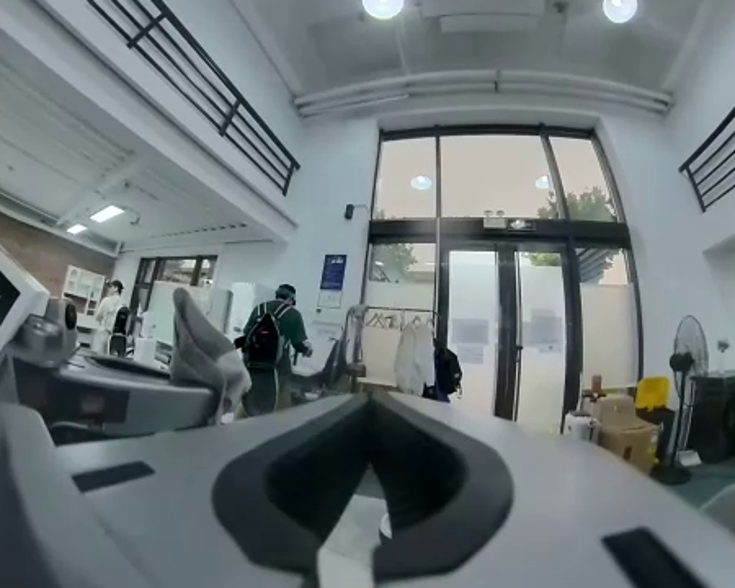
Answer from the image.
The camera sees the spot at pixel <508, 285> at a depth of 2.66 m.
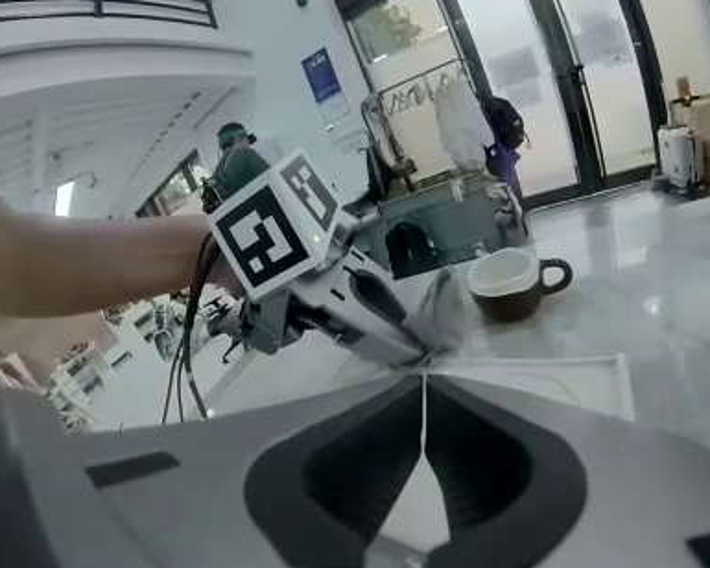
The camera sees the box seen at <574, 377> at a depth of 0.15 m.
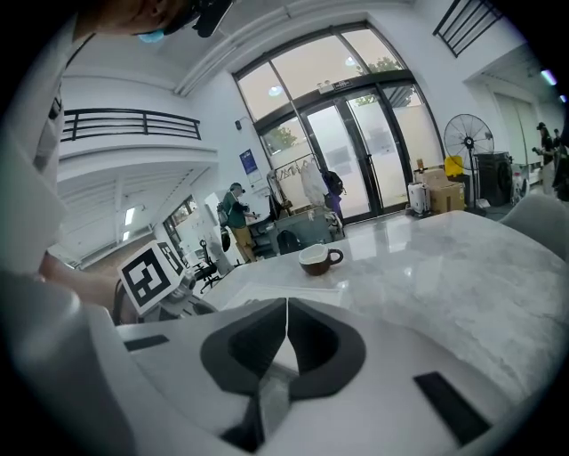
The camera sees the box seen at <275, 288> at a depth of 0.30 m.
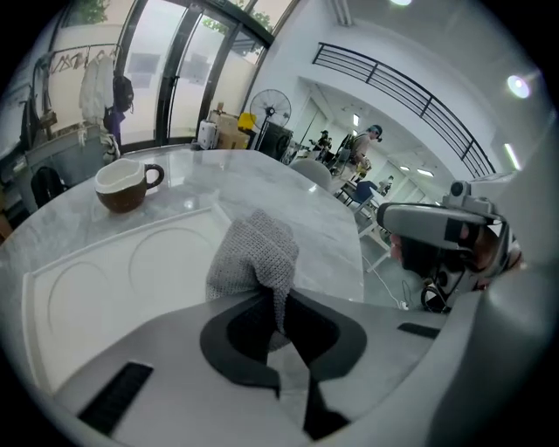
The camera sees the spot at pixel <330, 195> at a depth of 0.64 m.
